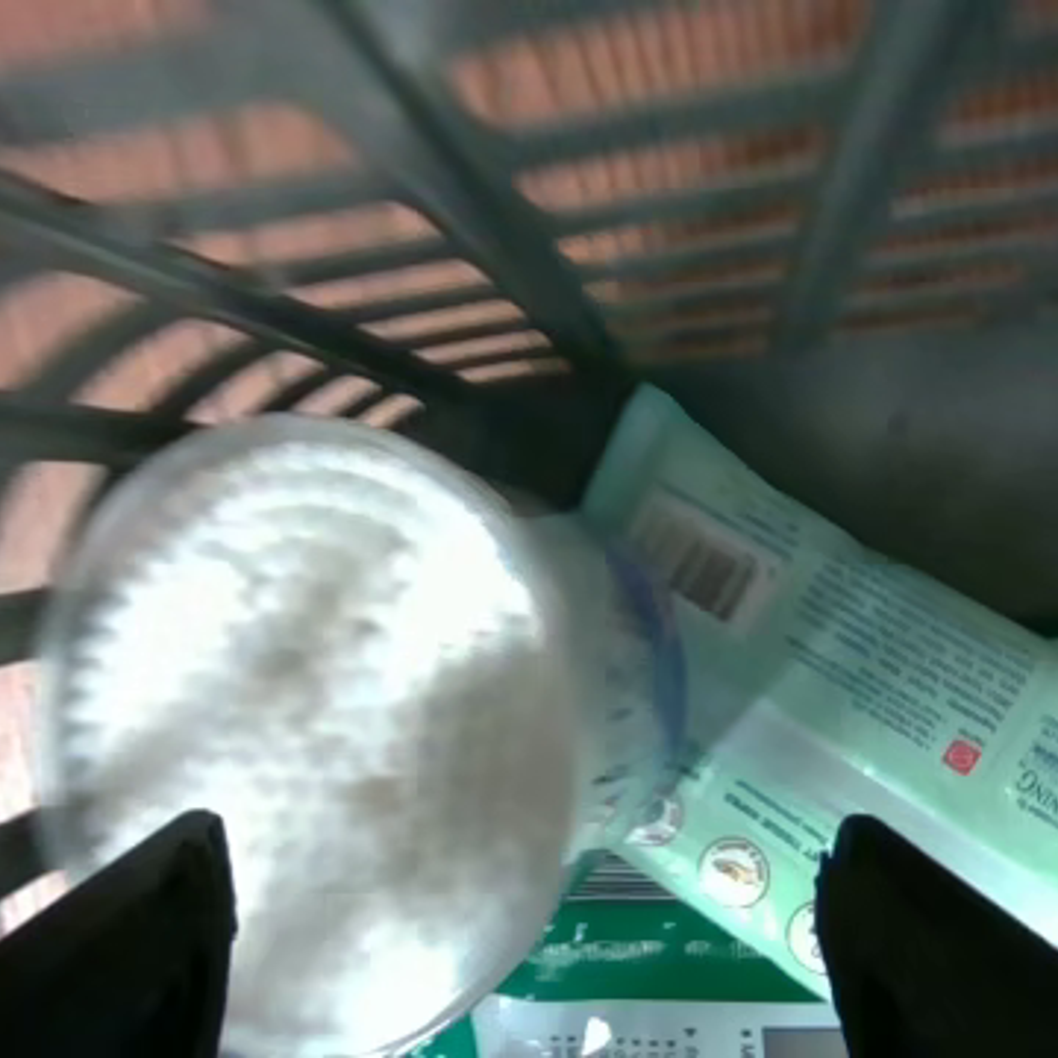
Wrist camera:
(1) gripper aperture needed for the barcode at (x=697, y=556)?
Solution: 1.5 cm
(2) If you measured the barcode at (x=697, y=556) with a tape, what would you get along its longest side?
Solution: 2.5 cm
